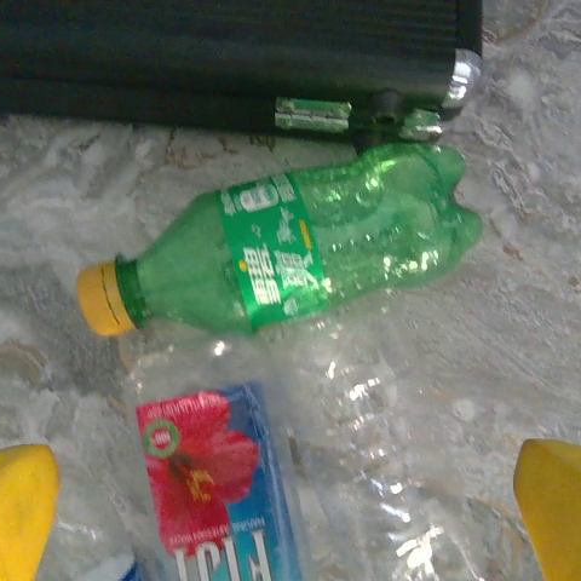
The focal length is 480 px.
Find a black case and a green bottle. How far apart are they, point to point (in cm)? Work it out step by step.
Black case: pixel (337, 69), depth ≈ 18.3 cm
Green bottle: pixel (277, 248), depth ≈ 17.2 cm
Offset across the image ≈ 7.4 cm
Depth offset = 18.3 - 17.2 = 1.1 cm
Total distance = √(offset across the image² + depth offset²) = √(7.4² + 1.1²) = 7.5 cm
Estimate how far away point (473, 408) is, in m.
0.224
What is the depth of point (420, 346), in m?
0.228
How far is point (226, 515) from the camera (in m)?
0.163
